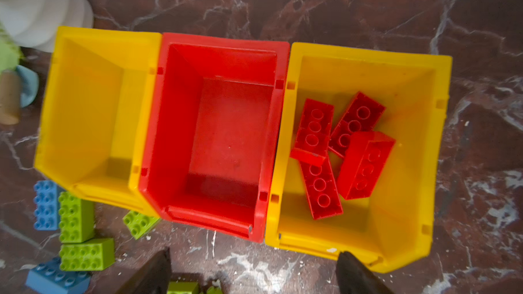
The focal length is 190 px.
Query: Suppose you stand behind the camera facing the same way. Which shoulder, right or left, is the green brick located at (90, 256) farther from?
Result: right
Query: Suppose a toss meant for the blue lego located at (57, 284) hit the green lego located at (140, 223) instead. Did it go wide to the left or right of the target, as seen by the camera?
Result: right
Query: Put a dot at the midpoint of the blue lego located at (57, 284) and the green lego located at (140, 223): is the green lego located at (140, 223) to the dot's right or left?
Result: right
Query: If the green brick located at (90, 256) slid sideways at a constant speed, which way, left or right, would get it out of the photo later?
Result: right
